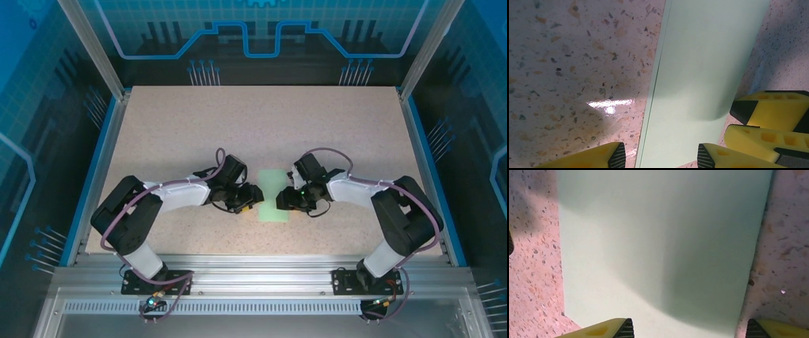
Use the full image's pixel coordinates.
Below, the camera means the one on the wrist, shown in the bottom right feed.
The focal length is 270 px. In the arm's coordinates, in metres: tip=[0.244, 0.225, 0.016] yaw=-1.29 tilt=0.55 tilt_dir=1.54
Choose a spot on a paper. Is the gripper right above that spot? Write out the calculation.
Paper: at (665, 187)
Where the gripper would land: (704, 316)
Gap right in the picture ≈ -0.014 m
Gap up in the picture ≈ 0.048 m
Picture right, in the arm's axes = (cos(yaw), sin(yaw)) = (cos(-1.29), sin(-1.29)) = (0.277, -0.961)
Picture up, in the arm's axes = (-sin(yaw), cos(yaw)) = (0.961, 0.277)
Move = gap right × picture right + gap up × picture up = -0.014 × (0.277, -0.961) + 0.048 × (0.961, 0.277) = (0.042, 0.027) m
Goal = tip + move = (0.244, 0.225) + (0.042, 0.027) = (0.286, 0.252) m
Distance to move = √(0.042² + 0.027²) = 0.050 m
Lined up (within 0.02 m)? 0.050 ≥ 0.02, so no
